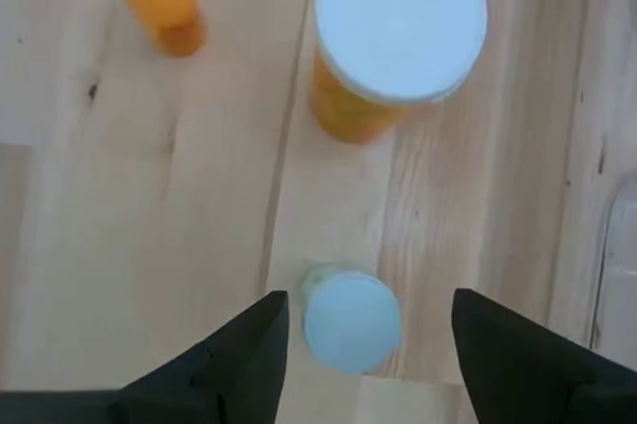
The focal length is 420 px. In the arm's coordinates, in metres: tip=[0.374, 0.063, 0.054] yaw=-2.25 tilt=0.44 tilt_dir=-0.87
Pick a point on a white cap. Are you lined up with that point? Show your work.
White cap: at (353, 319)
Spot straight below the gripper: (358, 302)
Error right in the picture ~ -0.002 m
Error up in the picture ~ -0.004 m
Picture right, in the arm's axes = (cos(yaw), sin(yaw)) = (cos(-2.25), sin(-2.25)) = (-0.628, -0.778)
Picture up, in the arm's axes = (-sin(yaw), cos(yaw)) = (0.778, -0.628)
Move = error right * picture right + error up * picture up = -0.002 * (-0.628, -0.778) + (-0.004) * (0.778, -0.628) = (-0.002, 0.004) m
Goal = tip + move = (0.374, 0.063) + (-0.002, 0.004) = (0.372, 0.067) m
Distance to move = sqrt((-0.002)**2 + 0.004**2) = 0.004 m
Lined up (within 0.02 m)? 0.004 < 0.02, so yes
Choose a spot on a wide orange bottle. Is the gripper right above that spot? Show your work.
Wide orange bottle: at (397, 58)
Spot straight below the gripper: (358, 302)
Error right in the picture ~ 0.007 m
Error up in the picture ~ 0.063 m
Picture right, in the arm's axes = (cos(yaw), sin(yaw)) = (cos(-2.25), sin(-2.25)) = (-0.628, -0.778)
Picture up, in the arm's axes = (-sin(yaw), cos(yaw)) = (0.778, -0.628)
Move = error right * picture right + error up * picture up = 0.007 * (-0.628, -0.778) + 0.063 * (0.778, -0.628) = (0.045, -0.045) m
Goal = tip + move = (0.374, 0.063) + (0.045, -0.045) = (0.419, 0.018) m
Distance to move = sqrt(0.045**2 + (-0.045)**2) = 0.064 m
Lined up (within 0.02 m)? 0.064 >= 0.02, so no
